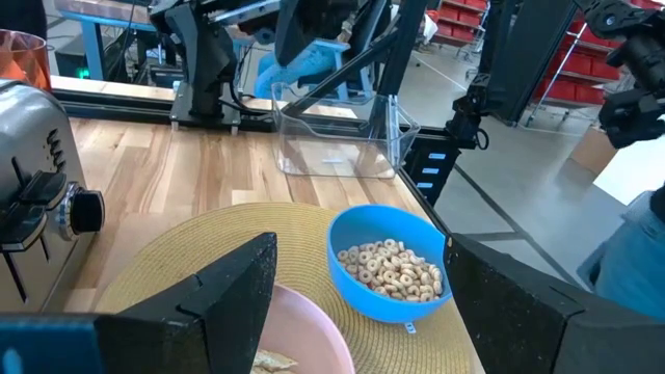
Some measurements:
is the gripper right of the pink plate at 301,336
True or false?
True.

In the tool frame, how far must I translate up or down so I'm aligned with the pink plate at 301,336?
Down: 190 mm.

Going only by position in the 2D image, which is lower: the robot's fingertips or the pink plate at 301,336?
The pink plate at 301,336.

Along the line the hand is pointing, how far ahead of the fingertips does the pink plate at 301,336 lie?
163 mm.

